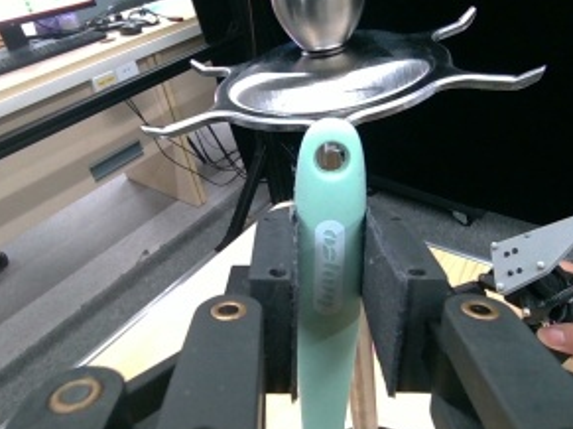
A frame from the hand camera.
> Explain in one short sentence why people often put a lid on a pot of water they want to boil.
A lid traps heat, so the water boils faster.
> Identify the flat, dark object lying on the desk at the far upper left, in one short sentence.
It looks like a black computer keyboard.
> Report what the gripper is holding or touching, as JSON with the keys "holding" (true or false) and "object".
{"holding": true, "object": "mint green handle with a hole near its top end"}
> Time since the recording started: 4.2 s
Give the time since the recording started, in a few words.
4.2 seconds
> how far away is the mint spatula seen at column 327, row 239 from the camera in this shot
[millimeters] Answer in a sentence.
From the lens, the mint spatula seen at column 327, row 239 is about 106mm away.
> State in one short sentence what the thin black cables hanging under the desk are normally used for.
They are normally used to carry power or data to electronic devices.
